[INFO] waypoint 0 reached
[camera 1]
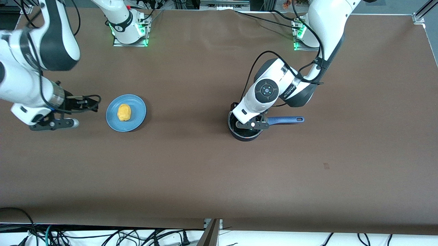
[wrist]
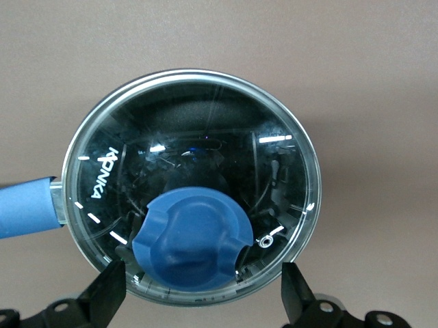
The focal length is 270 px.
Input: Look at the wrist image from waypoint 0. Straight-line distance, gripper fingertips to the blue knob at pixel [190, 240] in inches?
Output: 1.4
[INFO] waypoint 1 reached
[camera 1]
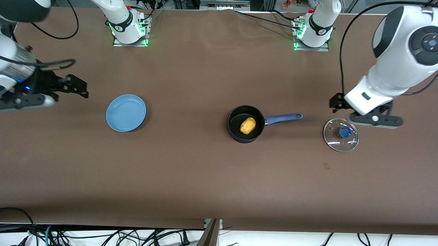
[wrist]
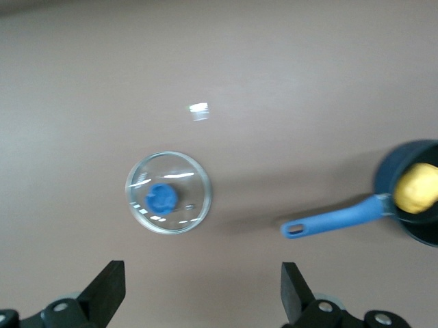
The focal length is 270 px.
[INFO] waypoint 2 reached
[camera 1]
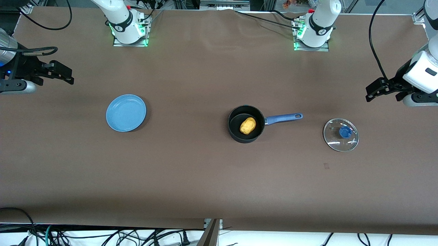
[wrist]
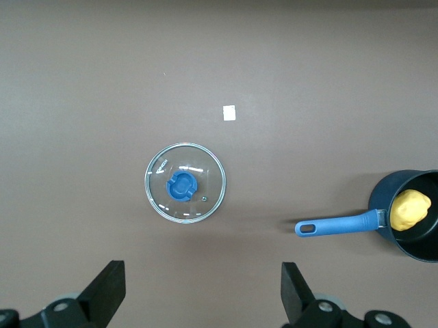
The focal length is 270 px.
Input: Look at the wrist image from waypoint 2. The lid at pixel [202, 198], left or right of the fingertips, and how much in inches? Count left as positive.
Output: 1.2
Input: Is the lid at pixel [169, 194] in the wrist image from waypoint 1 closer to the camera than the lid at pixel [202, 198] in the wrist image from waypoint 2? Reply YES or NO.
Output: YES
